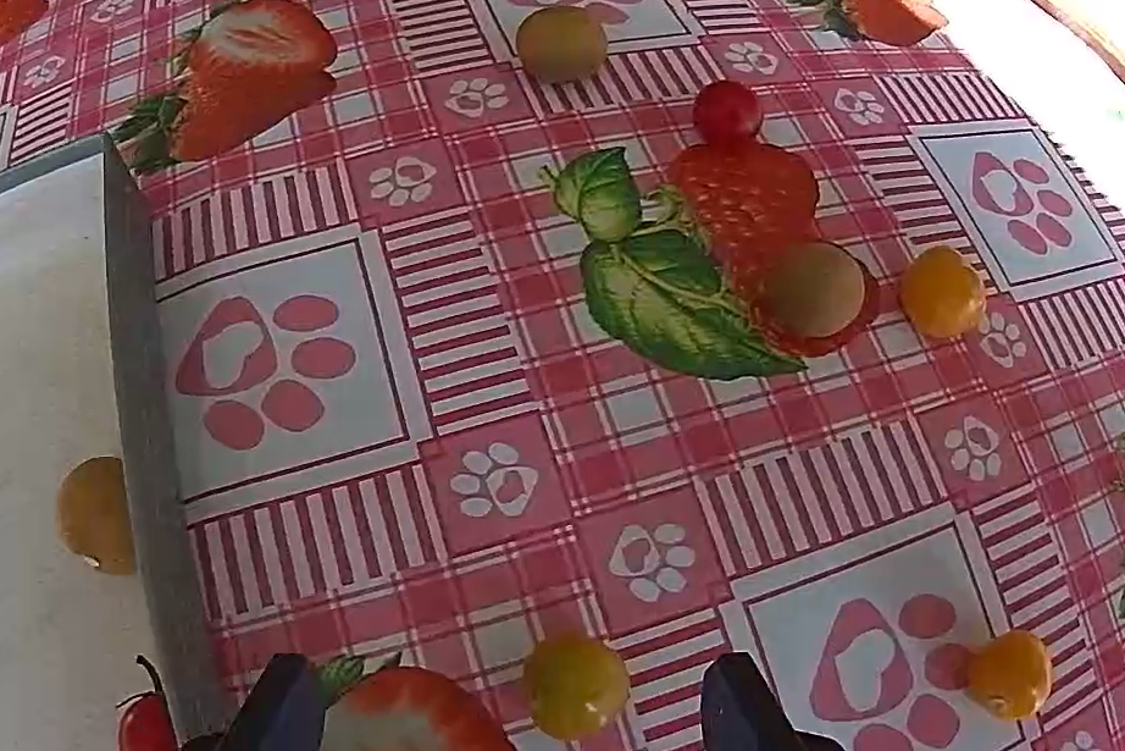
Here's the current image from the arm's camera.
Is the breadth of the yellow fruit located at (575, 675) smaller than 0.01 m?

no

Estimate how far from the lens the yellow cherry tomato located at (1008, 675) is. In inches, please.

approx. 5.8 in

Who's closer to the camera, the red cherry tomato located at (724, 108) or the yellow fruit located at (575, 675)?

the yellow fruit

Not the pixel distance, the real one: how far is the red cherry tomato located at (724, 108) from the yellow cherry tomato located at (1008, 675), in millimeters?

approx. 172 mm

